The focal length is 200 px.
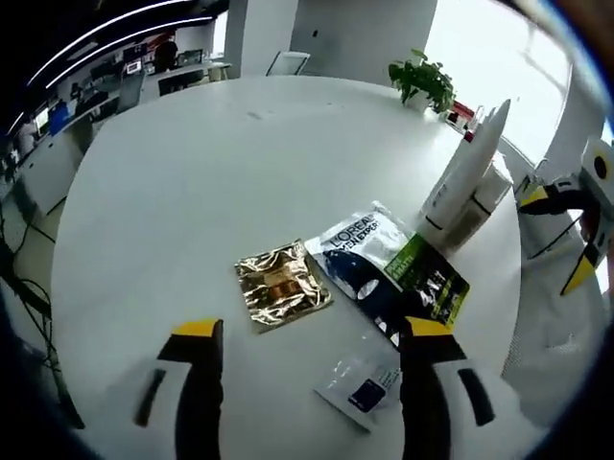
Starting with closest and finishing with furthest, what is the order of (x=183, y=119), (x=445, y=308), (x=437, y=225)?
(x=445, y=308) < (x=437, y=225) < (x=183, y=119)

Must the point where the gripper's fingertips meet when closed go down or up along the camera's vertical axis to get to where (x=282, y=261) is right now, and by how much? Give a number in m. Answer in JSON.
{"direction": "up", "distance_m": 0.024}

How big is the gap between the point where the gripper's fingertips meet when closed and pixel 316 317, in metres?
0.03

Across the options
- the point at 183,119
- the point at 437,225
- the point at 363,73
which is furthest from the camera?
the point at 363,73

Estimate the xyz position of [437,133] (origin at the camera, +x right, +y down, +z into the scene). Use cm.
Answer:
(46.8, -35.4, 57.9)

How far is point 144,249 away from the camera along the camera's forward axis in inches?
5.79

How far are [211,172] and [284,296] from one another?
18.3 centimetres

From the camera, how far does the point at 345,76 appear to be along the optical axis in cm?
224.3

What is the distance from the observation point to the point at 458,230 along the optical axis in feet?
0.56

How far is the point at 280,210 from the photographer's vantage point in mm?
206

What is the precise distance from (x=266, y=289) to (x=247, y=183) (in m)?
0.13

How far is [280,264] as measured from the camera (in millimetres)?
165

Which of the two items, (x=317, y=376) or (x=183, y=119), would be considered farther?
(x=183, y=119)

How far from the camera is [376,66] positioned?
188.7 centimetres

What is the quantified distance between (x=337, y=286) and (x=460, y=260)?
16.9 centimetres

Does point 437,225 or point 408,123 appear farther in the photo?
point 408,123

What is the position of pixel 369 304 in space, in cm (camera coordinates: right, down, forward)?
(4.7, 6.1, 15.1)

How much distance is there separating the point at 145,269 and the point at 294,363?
0.496ft

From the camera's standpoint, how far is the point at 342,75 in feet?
7.40

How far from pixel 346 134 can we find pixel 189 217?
0.32m

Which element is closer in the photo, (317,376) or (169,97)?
(317,376)

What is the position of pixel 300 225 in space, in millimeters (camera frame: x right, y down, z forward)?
(-10, -4, 196)

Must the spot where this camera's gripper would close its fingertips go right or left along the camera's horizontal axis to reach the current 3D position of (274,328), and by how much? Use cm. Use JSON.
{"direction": "left", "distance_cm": 2.4}

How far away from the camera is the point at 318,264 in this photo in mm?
170

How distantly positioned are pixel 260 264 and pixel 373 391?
0.14 m

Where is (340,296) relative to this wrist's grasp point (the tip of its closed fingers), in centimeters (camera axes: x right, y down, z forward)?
(2.6, 0.4, 3.1)

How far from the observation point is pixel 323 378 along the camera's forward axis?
4.44 inches
